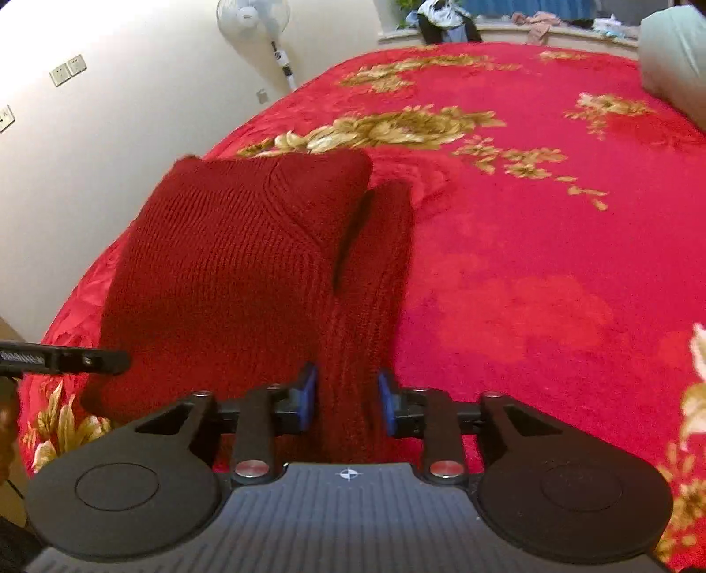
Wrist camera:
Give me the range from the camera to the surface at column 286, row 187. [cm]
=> 24.5 cm
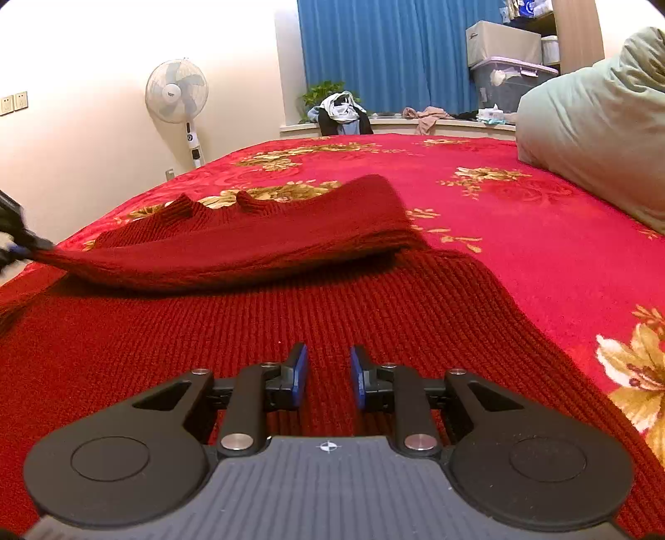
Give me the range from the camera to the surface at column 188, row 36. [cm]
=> 146.6 cm
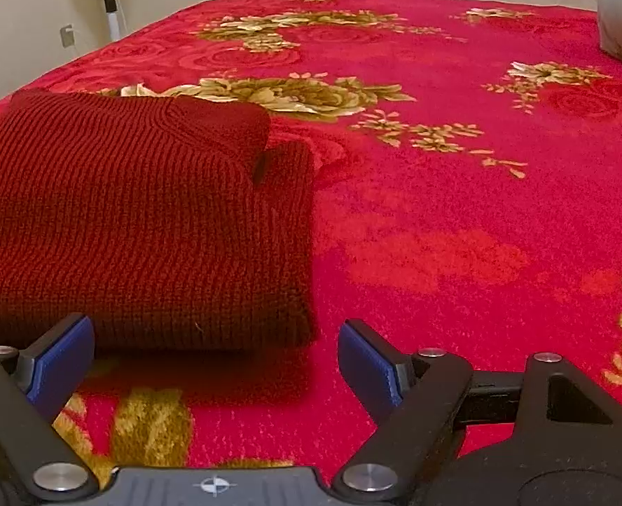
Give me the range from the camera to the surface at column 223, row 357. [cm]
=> 28.6 cm
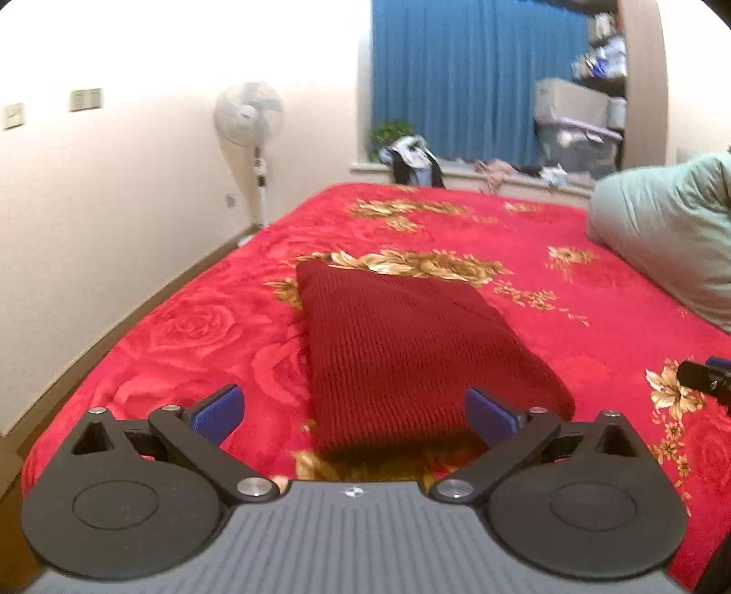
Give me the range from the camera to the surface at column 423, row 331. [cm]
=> 37.4 cm
